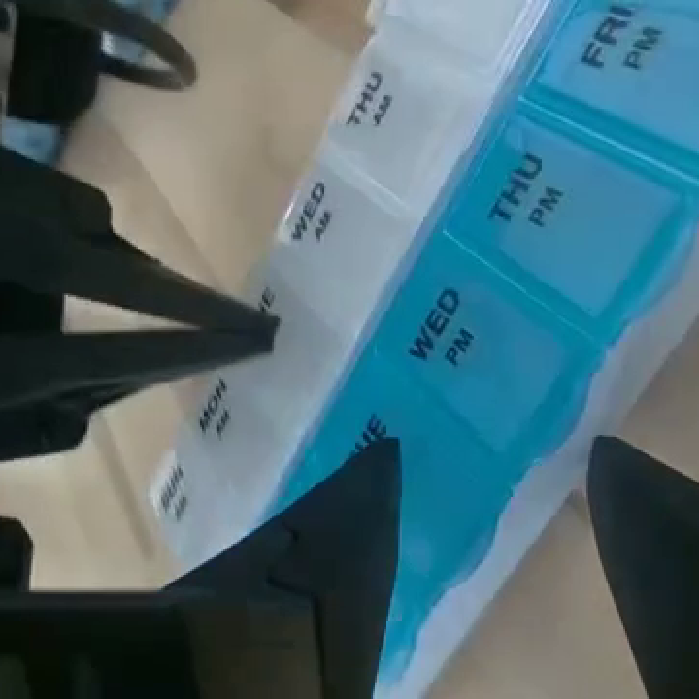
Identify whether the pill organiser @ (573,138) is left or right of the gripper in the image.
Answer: right
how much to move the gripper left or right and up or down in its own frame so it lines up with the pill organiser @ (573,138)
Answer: 1.3 centimeters right, 5.2 centimeters up
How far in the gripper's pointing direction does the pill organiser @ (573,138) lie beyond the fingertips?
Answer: ~2.0 centimeters
